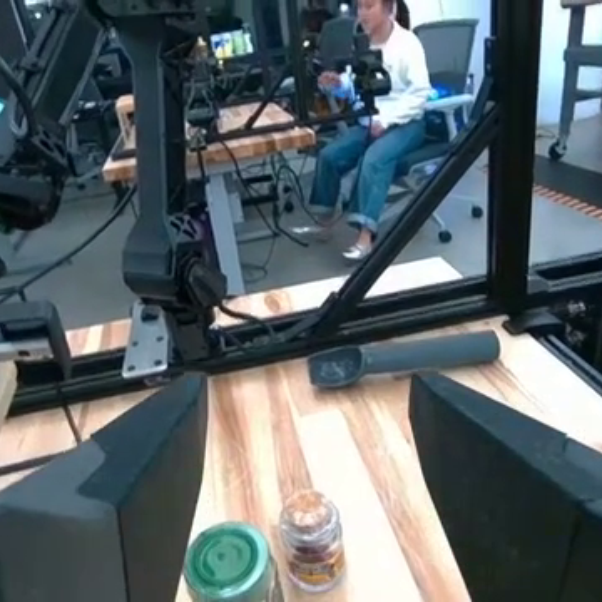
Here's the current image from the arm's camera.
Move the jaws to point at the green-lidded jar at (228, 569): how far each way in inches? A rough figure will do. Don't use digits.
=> left: one inch and down: six inches
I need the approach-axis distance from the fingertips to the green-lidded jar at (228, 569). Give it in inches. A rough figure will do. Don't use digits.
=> four inches
